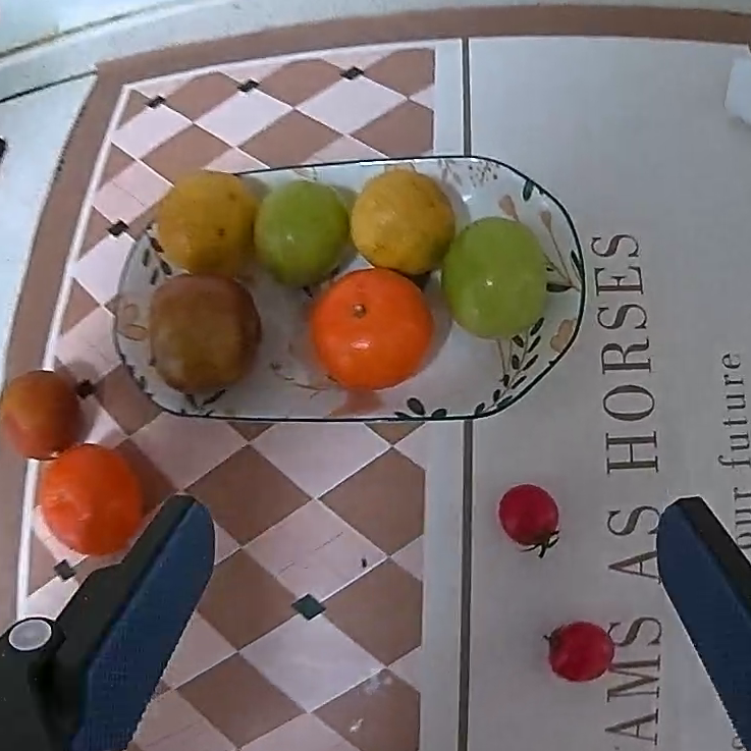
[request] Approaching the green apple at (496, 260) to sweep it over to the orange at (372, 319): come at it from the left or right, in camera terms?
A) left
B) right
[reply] B) right
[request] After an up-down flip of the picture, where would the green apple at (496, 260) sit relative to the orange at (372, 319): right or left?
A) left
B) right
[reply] B) right
